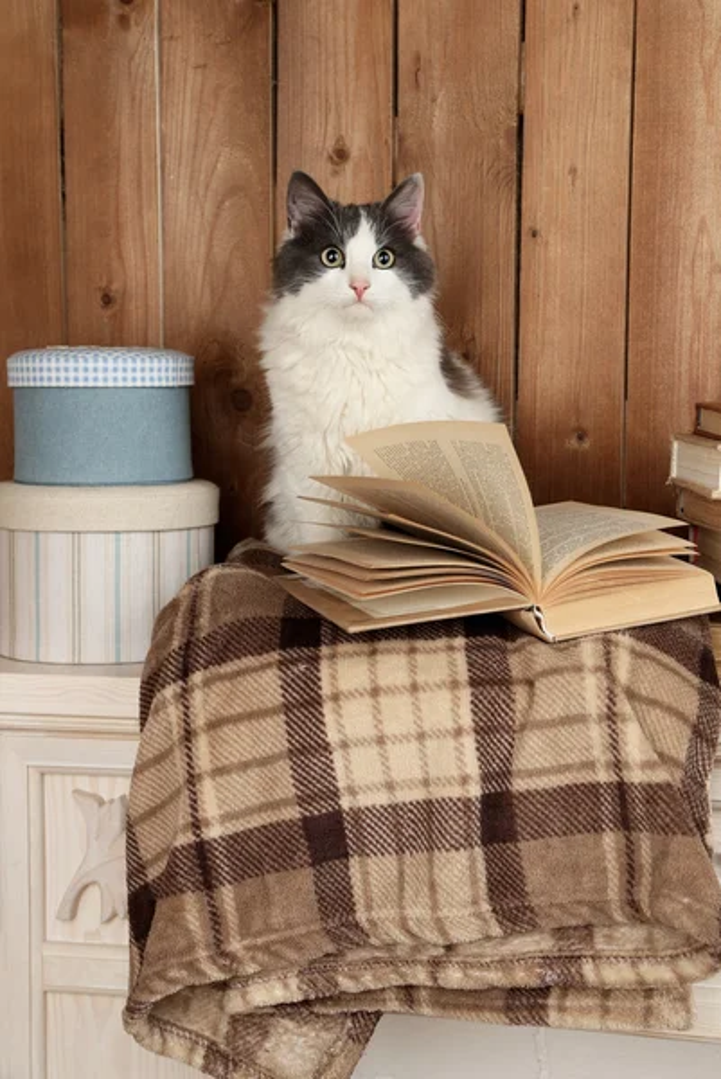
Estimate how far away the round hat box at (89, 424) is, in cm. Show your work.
Endpoints: (13, 416), (189, 416)
True span ≈ 19.1 cm
Span in the image = 189 − 13 = 176 px
Focal length ≈ 1150 px
Distance = focal length × true span / span in the image = 1150 × 19.1 / 176 = 124.8 cm
